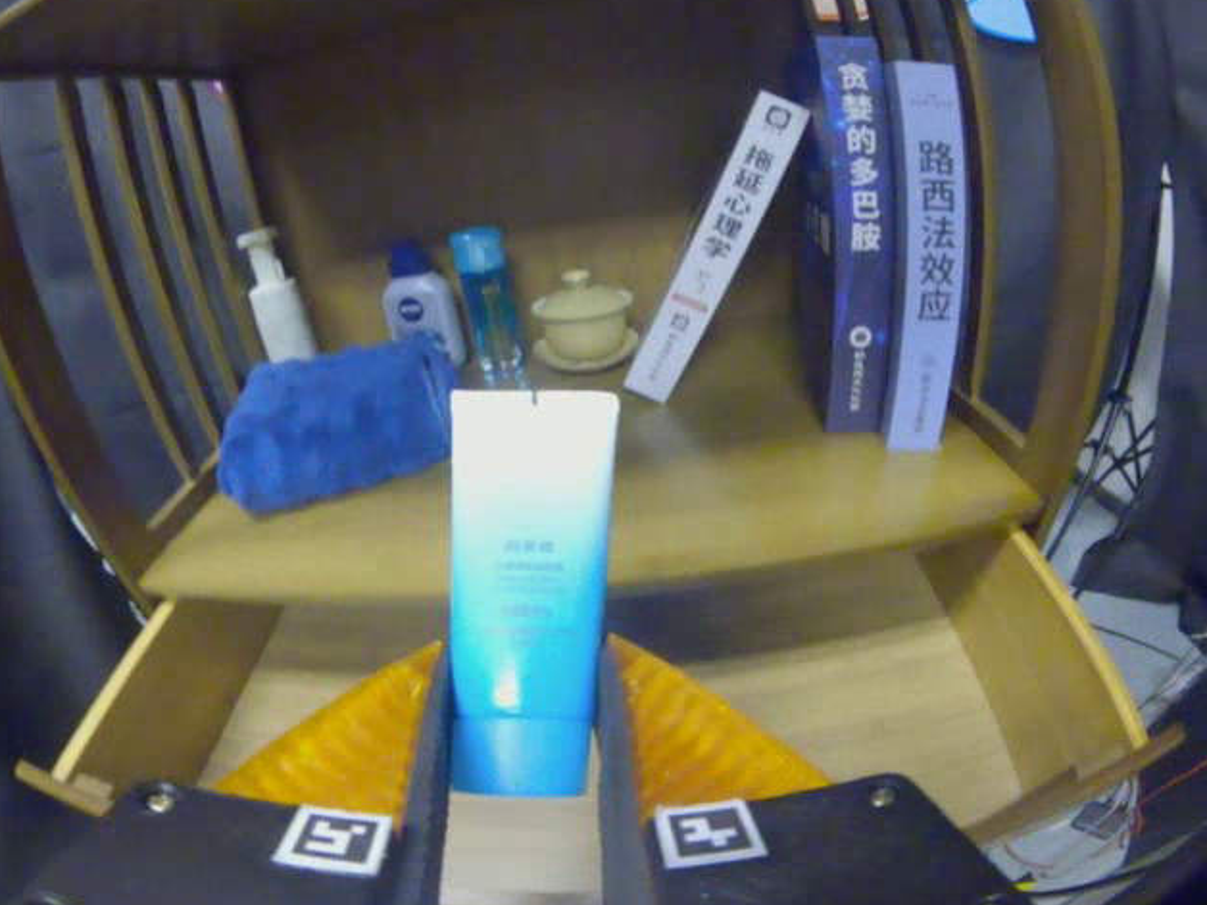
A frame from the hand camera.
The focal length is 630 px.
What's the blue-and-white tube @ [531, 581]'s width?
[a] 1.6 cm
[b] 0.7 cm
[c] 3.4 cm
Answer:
c
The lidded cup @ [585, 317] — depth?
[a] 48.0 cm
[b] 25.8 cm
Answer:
a
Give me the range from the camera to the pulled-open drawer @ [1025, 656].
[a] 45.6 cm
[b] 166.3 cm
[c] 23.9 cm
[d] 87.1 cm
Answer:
c
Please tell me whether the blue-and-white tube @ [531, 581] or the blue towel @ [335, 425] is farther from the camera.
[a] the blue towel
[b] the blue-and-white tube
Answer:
a
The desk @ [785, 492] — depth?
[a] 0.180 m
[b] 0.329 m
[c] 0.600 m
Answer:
b
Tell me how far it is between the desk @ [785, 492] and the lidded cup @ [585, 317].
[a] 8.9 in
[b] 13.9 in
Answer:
a
